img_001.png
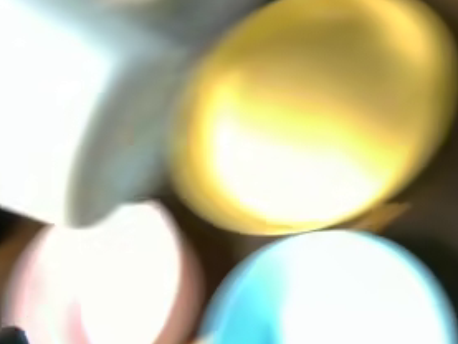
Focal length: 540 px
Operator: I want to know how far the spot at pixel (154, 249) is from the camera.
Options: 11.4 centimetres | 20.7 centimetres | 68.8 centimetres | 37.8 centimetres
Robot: 37.8 centimetres
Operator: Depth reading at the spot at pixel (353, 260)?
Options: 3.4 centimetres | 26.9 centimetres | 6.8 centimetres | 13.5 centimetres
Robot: 26.9 centimetres
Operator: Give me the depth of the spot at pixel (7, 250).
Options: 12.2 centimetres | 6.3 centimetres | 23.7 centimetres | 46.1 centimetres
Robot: 46.1 centimetres
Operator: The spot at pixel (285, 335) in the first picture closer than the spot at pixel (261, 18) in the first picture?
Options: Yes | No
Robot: Yes
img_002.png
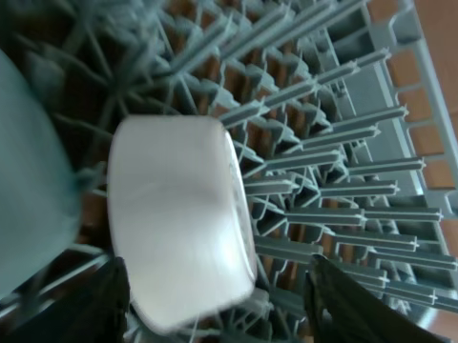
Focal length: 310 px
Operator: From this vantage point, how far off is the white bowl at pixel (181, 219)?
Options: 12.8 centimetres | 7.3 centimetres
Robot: 12.8 centimetres
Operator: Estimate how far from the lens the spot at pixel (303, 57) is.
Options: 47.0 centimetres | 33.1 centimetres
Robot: 33.1 centimetres
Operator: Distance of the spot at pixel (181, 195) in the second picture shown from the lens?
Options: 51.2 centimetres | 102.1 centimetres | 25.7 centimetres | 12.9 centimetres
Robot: 12.9 centimetres
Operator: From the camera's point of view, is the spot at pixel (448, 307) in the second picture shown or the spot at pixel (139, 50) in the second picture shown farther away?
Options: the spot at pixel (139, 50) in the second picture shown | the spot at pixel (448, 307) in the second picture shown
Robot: the spot at pixel (448, 307) in the second picture shown
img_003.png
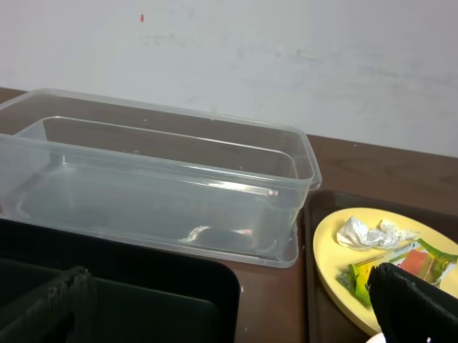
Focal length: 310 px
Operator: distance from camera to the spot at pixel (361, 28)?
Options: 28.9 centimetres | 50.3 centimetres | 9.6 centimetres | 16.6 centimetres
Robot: 50.3 centimetres
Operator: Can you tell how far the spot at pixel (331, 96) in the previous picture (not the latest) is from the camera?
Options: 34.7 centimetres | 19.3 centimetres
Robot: 34.7 centimetres
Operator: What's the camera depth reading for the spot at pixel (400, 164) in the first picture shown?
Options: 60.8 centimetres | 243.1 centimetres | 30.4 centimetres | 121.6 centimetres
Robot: 30.4 centimetres
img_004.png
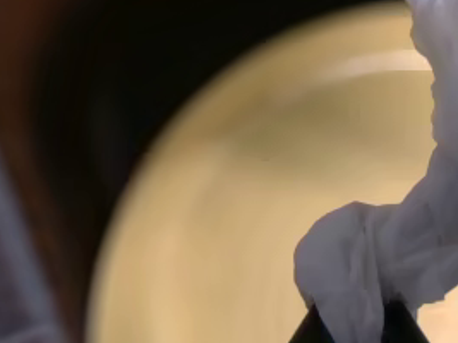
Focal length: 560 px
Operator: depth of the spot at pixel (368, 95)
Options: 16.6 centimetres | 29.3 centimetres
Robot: 16.6 centimetres
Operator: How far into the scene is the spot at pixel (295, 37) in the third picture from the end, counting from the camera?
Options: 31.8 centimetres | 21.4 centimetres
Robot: 31.8 centimetres
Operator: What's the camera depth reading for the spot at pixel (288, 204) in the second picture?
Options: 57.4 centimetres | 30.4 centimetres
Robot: 30.4 centimetres
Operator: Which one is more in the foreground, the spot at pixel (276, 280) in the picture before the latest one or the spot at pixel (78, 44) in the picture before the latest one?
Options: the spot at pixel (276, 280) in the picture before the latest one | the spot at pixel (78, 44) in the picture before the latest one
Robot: the spot at pixel (276, 280) in the picture before the latest one
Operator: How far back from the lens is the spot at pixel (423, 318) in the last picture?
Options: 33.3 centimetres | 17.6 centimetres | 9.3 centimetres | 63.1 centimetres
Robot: 17.6 centimetres
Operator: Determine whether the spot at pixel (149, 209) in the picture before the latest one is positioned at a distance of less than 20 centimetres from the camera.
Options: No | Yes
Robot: No
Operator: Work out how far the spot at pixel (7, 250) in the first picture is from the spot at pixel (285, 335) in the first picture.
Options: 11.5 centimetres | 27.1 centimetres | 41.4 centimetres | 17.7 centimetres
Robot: 27.1 centimetres
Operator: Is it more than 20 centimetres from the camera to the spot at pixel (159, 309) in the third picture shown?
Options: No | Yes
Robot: Yes
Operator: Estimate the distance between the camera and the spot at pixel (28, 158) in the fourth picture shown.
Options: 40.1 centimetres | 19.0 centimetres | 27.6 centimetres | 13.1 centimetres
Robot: 19.0 centimetres
